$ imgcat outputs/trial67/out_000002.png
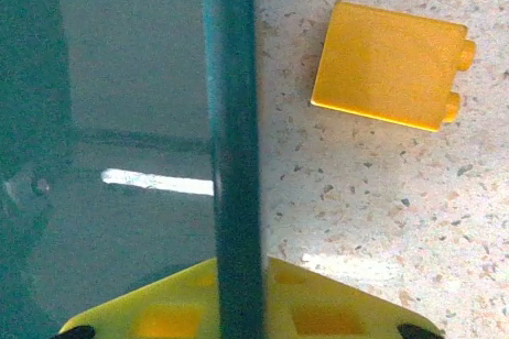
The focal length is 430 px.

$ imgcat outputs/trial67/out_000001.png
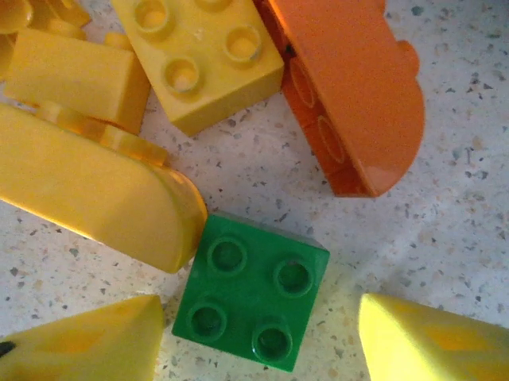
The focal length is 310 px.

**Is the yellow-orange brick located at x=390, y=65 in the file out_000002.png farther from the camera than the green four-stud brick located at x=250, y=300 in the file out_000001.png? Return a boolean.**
true

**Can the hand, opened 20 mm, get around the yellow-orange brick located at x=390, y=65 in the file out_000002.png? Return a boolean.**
false

